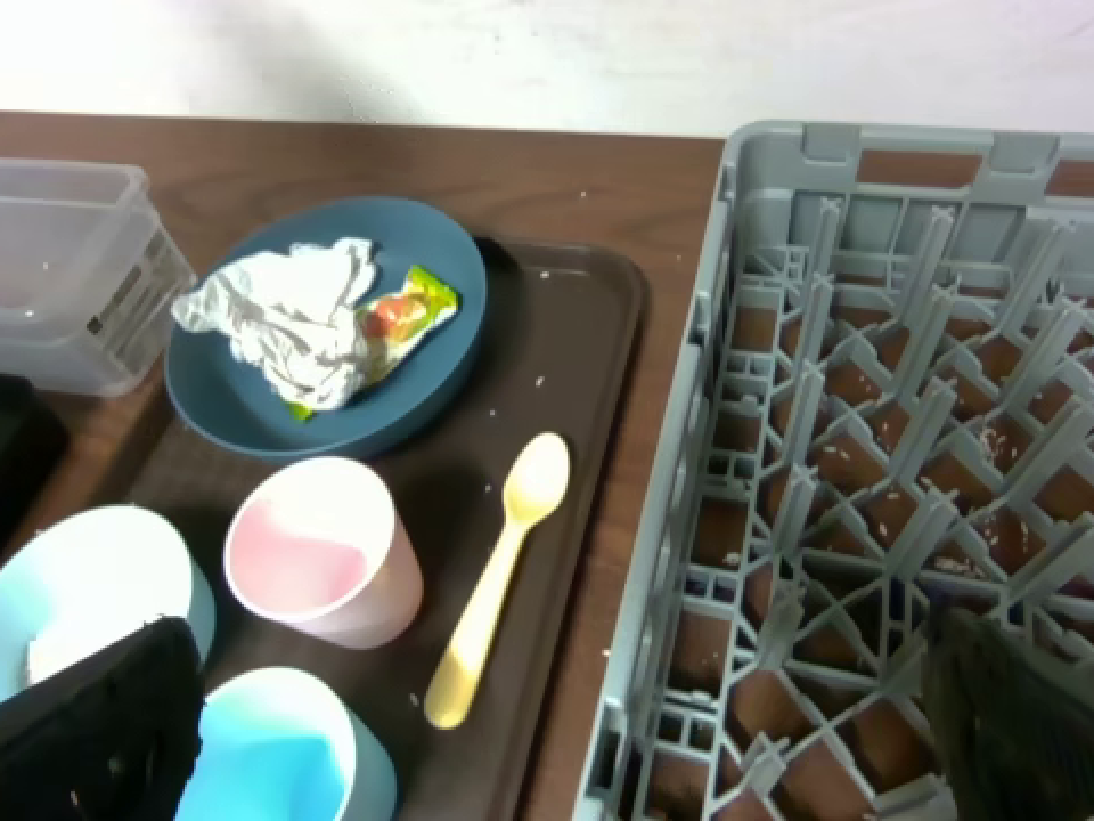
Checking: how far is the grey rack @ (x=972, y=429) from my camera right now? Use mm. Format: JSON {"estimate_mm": 382}
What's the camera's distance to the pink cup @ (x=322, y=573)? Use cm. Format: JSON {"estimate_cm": 36.3}
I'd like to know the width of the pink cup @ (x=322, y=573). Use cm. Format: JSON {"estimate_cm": 9.0}
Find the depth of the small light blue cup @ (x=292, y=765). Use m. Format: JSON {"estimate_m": 0.336}
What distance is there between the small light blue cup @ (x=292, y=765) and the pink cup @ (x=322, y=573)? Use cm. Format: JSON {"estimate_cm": 8.6}
